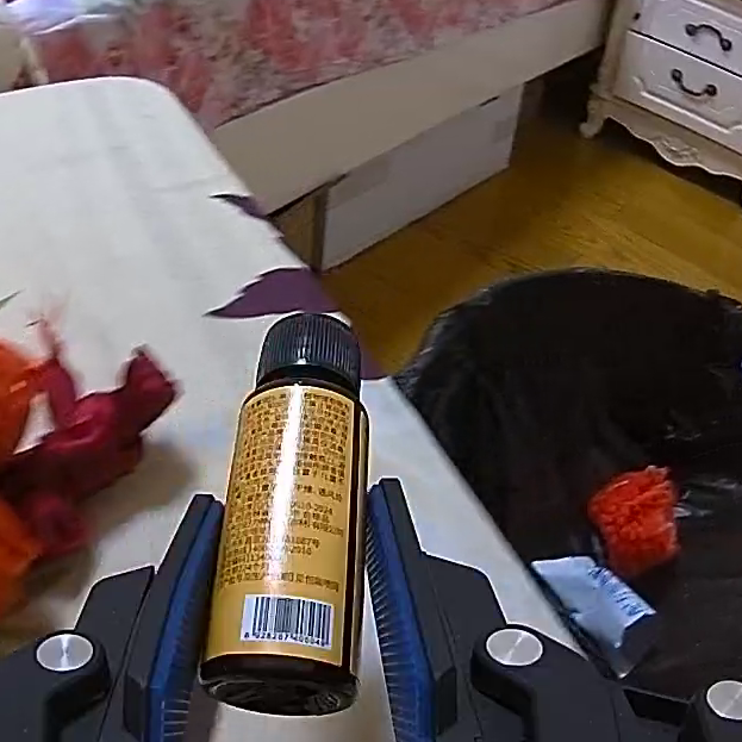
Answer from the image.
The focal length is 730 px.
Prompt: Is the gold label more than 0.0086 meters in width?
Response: Yes

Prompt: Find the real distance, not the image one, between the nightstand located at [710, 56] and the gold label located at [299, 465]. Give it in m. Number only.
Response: 1.825

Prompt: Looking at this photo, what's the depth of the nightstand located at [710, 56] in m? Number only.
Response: 1.464

